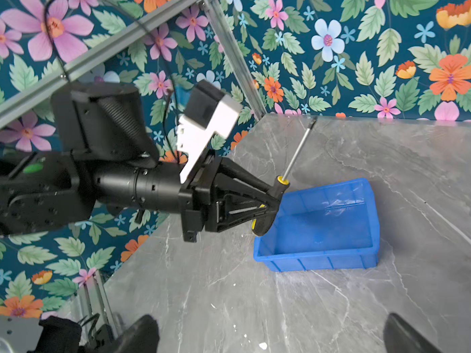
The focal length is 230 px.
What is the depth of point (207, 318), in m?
0.420
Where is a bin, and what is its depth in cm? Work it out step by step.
Location: (314, 261)
Opposite edges: (314, 187), (317, 269)
Size in pixels = √((317 − 314)² + (269 − 187)²) = 82 px
Actual size ≈ 13.7 cm
Distance = focal length × actual size / size in pixels = 230 × 13.7 / 82 = 38.4 cm
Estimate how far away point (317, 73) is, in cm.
62.4
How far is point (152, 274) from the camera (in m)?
0.562
